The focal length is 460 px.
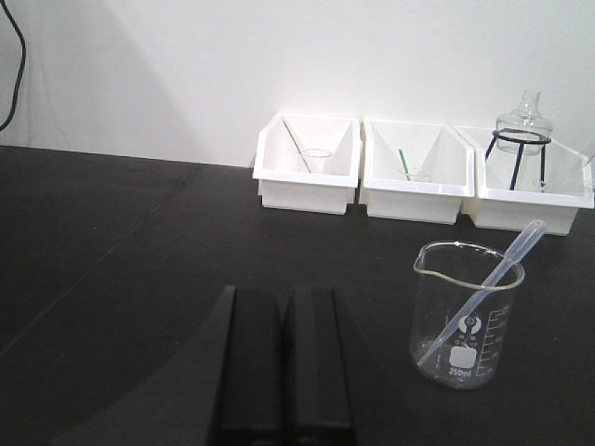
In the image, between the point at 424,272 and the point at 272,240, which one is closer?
the point at 424,272

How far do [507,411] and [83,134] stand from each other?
0.859m

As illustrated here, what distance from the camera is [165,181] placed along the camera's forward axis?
80.4 cm

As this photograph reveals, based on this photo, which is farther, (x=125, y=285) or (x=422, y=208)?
(x=422, y=208)

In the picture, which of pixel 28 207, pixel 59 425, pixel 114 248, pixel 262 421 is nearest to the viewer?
pixel 262 421

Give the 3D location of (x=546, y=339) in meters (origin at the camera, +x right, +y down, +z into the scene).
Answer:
(0.238, 0.127, 0.431)

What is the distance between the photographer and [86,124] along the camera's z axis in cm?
91.0

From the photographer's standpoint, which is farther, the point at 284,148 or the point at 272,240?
the point at 284,148

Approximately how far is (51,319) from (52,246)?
162 mm

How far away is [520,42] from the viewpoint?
787 millimetres

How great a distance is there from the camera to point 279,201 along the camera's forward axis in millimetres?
701

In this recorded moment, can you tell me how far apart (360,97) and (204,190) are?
0.329m

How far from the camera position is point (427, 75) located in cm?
82.0

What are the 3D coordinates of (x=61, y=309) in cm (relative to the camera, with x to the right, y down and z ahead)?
(-21.9, 10.4, 44.6)

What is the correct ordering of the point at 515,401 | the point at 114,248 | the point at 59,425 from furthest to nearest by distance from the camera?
the point at 114,248, the point at 515,401, the point at 59,425

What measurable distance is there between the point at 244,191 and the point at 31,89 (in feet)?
1.583

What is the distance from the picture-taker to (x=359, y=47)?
813mm

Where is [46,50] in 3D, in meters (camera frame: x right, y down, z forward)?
(-0.453, -0.284, 0.864)

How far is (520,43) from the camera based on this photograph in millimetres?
788

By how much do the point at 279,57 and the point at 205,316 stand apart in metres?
0.541

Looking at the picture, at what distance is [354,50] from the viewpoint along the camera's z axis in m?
0.815

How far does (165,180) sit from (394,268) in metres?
0.445

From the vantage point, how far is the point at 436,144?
836 millimetres
